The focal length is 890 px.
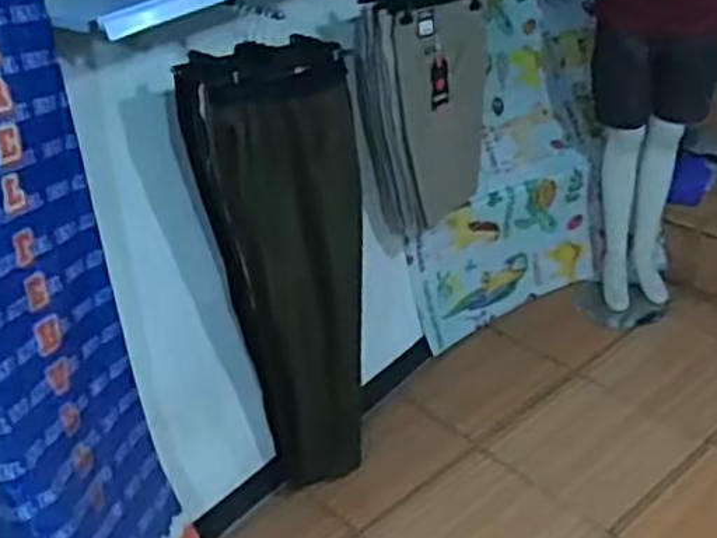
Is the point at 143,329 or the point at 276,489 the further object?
the point at 276,489

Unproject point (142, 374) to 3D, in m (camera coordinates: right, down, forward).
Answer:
(-0.464, 0.226, 1.908)

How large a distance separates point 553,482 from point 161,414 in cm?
91.4

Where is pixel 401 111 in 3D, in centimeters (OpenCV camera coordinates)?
(9.6, -35.4, 199.9)

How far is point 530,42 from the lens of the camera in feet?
8.658

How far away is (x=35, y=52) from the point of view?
144.9cm

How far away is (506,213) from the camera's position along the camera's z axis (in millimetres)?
2553

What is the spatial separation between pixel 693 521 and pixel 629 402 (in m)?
0.386

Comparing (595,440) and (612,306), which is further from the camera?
(612,306)

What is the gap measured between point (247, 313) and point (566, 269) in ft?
3.931

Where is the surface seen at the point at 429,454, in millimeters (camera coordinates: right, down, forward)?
(174, 456, 2196)

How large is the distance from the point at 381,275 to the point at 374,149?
35.7 cm

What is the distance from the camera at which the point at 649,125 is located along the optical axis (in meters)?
2.385

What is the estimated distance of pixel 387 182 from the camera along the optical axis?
7.295 feet

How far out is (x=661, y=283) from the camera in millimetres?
2574

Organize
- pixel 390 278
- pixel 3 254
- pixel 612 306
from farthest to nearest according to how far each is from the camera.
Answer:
pixel 612 306 → pixel 390 278 → pixel 3 254

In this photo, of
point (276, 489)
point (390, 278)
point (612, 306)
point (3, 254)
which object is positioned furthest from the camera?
point (612, 306)

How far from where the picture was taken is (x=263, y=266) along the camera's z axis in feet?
5.829

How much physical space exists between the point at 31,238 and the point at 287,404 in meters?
0.753

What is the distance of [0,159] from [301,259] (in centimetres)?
63.2

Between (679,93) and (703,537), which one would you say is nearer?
(703,537)

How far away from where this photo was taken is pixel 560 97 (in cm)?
265.8

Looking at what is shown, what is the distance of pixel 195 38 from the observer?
6.182 feet
